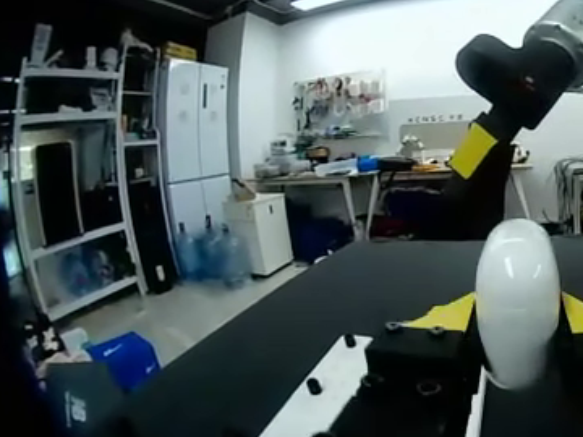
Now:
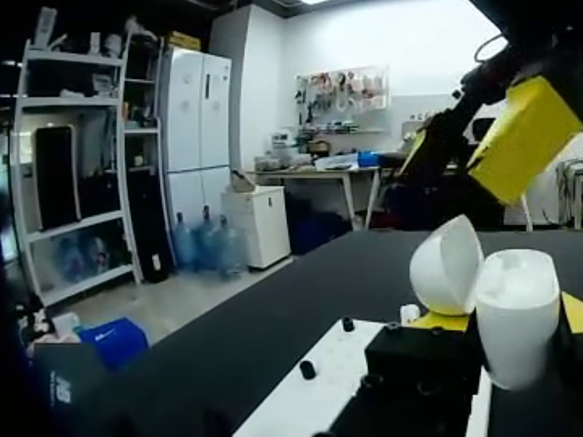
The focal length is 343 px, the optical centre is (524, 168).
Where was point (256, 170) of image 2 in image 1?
[256, 178]
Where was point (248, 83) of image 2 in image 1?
[245, 91]
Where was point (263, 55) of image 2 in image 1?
[259, 63]
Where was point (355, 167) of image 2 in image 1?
[354, 172]
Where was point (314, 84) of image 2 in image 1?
[312, 90]
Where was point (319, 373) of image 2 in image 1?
[325, 389]
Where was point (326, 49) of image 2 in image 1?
[322, 54]
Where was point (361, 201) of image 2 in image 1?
[362, 205]
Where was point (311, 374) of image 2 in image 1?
[317, 390]
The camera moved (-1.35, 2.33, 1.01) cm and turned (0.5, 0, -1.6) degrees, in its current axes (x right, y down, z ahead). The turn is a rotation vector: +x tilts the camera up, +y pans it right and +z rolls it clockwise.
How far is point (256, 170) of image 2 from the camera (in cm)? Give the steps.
In image 1: (256, 178)
Lens distortion: too large to triangulate
Estimated depth ≈ 257.2 cm
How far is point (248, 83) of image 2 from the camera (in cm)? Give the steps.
In image 1: (245, 91)
Lens distortion: too large to triangulate
Estimated depth ≈ 256.5 cm
